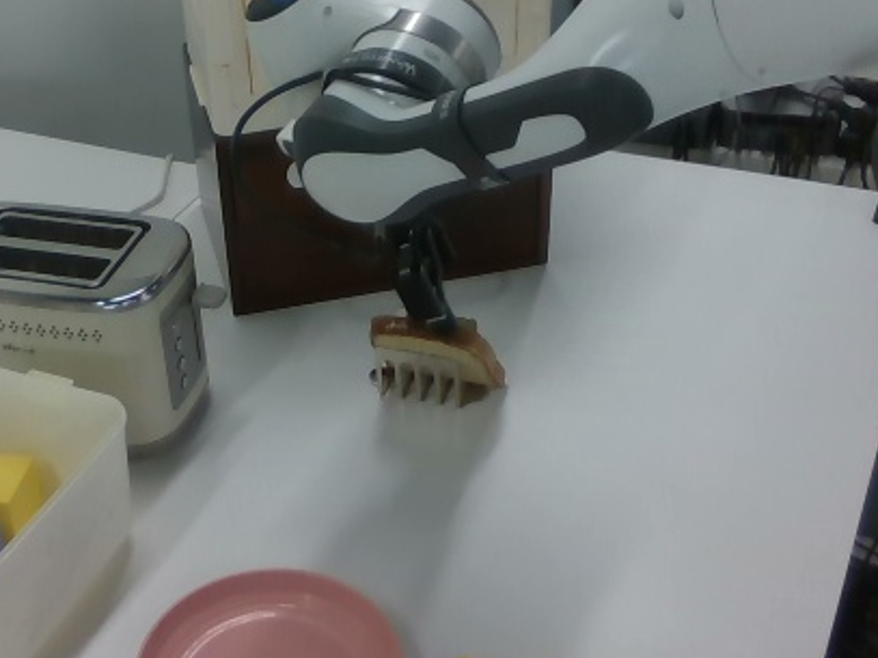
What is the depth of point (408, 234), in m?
1.05
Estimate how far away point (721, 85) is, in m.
0.73
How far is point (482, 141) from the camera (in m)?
0.79
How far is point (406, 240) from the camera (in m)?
1.06
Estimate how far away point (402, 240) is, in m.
1.06
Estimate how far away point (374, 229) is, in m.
1.06
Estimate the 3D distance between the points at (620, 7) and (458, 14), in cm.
18.0
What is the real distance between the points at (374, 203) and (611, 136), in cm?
17.0
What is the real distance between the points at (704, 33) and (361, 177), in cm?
23.5
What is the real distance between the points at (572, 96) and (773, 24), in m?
0.11
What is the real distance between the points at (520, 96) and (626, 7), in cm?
7.6
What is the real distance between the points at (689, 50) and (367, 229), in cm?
39.0
